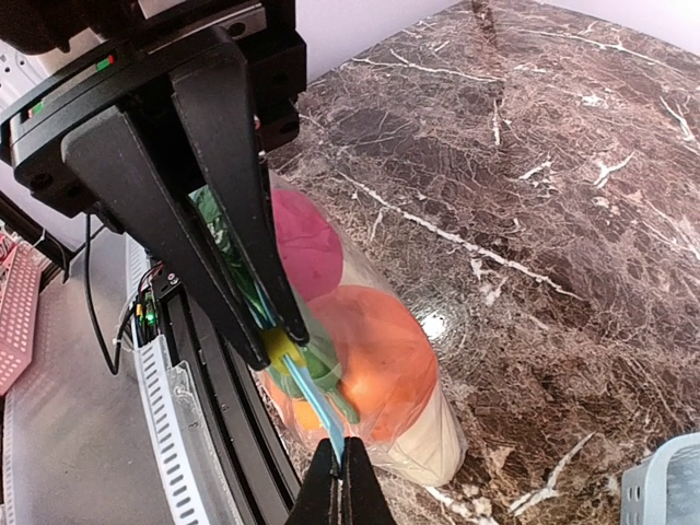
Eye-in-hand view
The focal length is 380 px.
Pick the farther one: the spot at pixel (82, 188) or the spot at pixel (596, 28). The spot at pixel (596, 28), I'd say.
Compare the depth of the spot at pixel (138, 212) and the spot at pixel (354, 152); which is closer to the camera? The spot at pixel (138, 212), I think.
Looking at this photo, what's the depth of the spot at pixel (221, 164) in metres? Looks like 0.083 meters.
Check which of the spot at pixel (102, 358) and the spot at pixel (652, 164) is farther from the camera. The spot at pixel (102, 358), I'd say.
